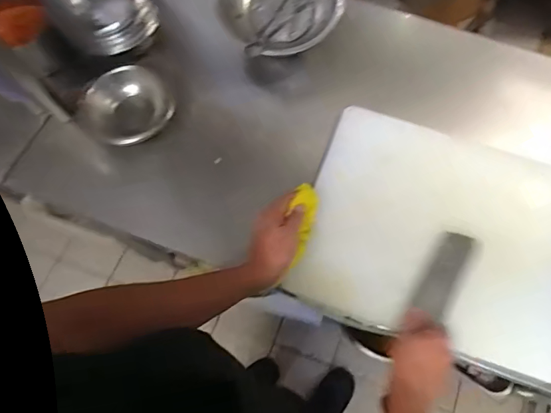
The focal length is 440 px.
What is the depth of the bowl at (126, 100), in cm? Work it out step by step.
Endpoints: (78, 105), (175, 105)
True size ~ 16.5 cm
Apparent size = 175 - 78 = 97 px
Depth = focal length * true size / apparent size = 440 * 16.5 / 97 = 74.8 cm
